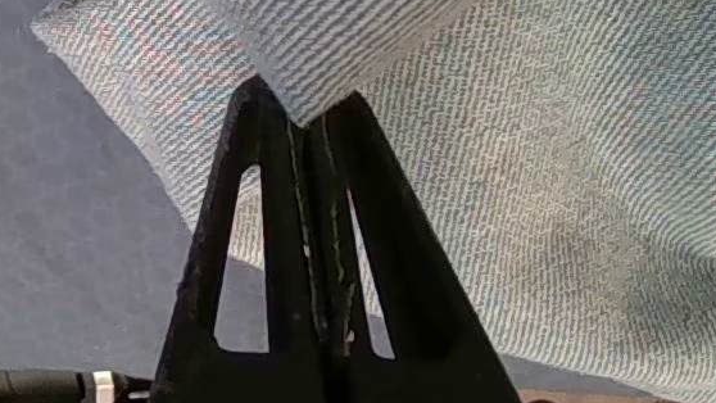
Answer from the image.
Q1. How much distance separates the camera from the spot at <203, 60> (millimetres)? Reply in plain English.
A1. Seen from the camera, the spot at <203, 60> lies at a depth of 134 mm.

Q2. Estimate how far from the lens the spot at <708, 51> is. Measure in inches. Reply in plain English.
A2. The distance between the lens and the spot at <708, 51> is 5.5 in.

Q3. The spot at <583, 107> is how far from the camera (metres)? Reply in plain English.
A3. The spot at <583, 107> lies at roughly 0.159 m from the camera.

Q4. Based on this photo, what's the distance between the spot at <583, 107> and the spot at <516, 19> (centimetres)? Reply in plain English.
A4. distance from the spot at <583, 107> to the spot at <516, 19> is roughly 2.3 cm

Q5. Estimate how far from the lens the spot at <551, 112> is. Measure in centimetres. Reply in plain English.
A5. The distance from the camera to the spot at <551, 112> is 15.9 cm.

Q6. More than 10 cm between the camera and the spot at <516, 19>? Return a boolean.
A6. true

